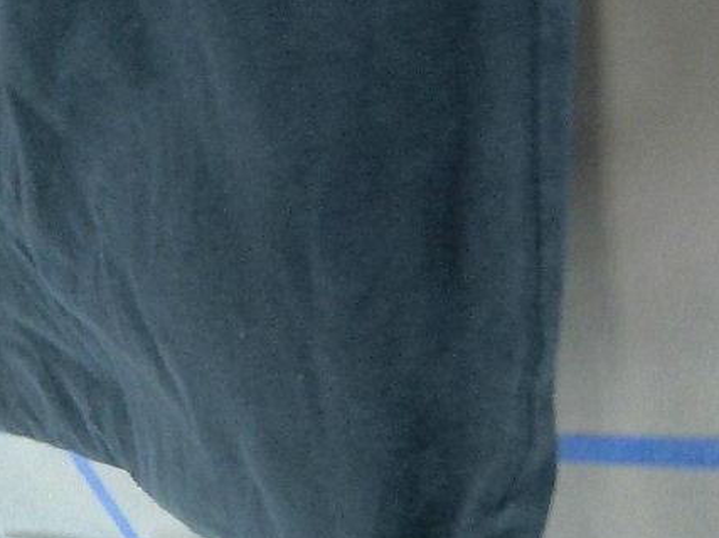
Question: Let me know the depth of pixel (79, 93). Give it in metres. Answer in JSON.
Answer: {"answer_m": 0.200}

Question: Let me know the depth of pixel (699, 535). Give it in metres. Answer in JSON.
Answer: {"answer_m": 0.209}

Question: Let me know the depth of pixel (511, 192). Give it in metres. Answer in JSON.
Answer: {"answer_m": 0.155}

Question: Let me know the depth of pixel (105, 111). Give it in metres. Answer in JSON.
Answer: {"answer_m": 0.198}

Question: Let me know the depth of pixel (644, 120). Give it in metres. Answer in JSON.
Answer: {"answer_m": 0.154}

